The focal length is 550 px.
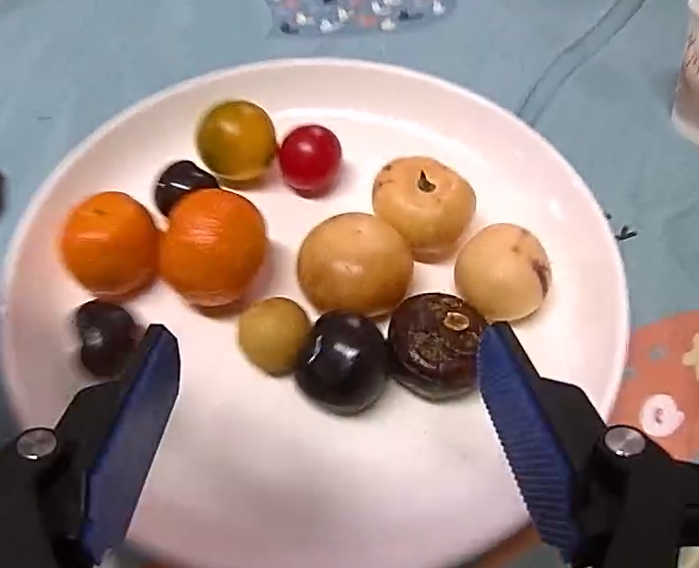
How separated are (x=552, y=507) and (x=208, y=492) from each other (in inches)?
5.21

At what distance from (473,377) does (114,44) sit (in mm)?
340

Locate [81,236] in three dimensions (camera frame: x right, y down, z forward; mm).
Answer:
(-108, -16, 205)

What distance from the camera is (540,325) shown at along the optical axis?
218 mm

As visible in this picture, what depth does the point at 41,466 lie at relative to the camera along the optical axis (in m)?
0.070

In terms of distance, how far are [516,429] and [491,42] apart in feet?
1.080

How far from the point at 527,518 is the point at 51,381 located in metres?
0.172

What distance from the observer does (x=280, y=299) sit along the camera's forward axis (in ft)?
0.666

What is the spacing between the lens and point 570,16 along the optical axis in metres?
0.382

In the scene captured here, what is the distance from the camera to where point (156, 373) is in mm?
104

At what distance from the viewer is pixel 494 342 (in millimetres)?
112

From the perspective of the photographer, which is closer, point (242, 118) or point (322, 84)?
point (242, 118)

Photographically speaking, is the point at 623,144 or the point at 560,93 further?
the point at 560,93

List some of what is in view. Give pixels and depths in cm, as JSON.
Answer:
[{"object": "plate", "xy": [296, 522], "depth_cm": 17.4}]

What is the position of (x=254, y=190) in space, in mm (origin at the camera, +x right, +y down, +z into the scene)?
(-46, -45, 264)

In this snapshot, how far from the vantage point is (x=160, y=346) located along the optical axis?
0.356ft

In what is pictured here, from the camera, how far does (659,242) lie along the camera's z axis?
9.75 inches

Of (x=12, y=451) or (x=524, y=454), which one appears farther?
(x=524, y=454)
